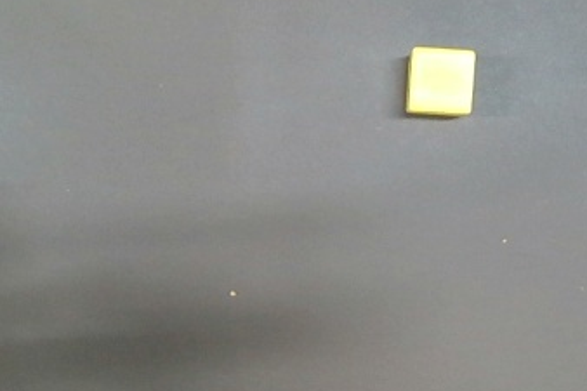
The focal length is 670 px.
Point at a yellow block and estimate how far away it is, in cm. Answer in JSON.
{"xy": [440, 82], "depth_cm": 53.2}
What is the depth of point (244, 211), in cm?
59.6
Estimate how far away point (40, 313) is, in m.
0.618
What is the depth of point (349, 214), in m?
0.593
